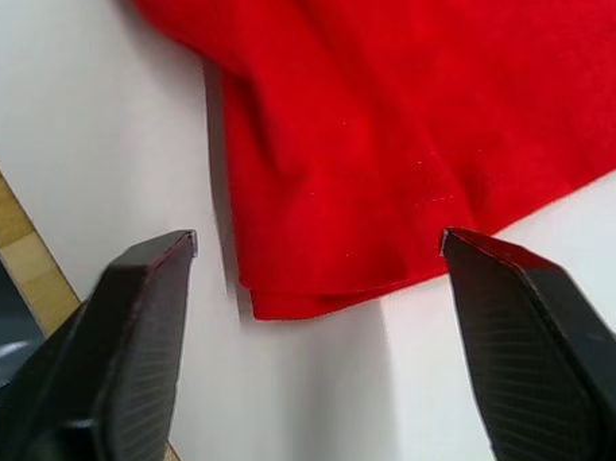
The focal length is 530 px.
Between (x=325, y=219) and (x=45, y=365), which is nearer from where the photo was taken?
(x=45, y=365)

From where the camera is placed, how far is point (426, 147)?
0.122 meters

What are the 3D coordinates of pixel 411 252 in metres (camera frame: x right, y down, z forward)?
(0.024, 0.005, 0.122)

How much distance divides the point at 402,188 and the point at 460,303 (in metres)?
0.033

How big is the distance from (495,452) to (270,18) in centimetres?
10.3

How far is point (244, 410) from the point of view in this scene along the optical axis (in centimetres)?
11.0

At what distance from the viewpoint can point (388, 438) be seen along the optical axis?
114mm

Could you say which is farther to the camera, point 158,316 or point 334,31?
point 334,31

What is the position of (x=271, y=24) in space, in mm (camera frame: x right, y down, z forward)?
(-9, -50, 126)

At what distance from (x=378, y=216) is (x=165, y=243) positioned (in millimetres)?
51

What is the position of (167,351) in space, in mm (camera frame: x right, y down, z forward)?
(-21, 18, 80)

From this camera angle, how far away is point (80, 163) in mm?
117

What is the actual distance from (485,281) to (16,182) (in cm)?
9.8

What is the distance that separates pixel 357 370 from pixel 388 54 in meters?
0.075

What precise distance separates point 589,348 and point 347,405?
6.1cm

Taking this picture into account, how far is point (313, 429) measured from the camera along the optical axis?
11.2cm

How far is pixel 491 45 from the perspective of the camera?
14.0 cm

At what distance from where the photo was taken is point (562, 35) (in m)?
0.145

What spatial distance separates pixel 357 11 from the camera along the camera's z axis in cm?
13.1

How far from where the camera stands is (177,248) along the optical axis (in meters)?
0.091
